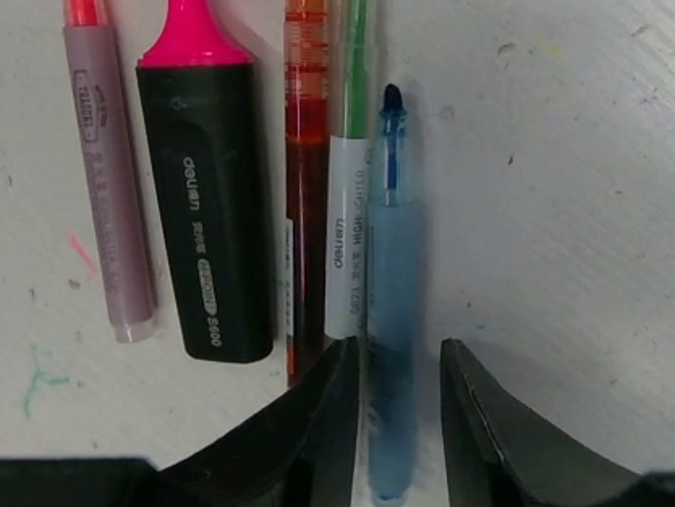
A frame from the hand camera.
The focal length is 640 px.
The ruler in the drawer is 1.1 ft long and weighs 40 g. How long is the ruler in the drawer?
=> The ruler in the drawer is 1.1 ft long.
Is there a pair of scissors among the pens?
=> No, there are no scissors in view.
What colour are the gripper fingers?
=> The gripper fingers are black.
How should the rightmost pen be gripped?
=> Gently, around the middle of its barrel.
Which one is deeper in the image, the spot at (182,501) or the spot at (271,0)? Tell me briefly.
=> My answer is the spot at (271,0).
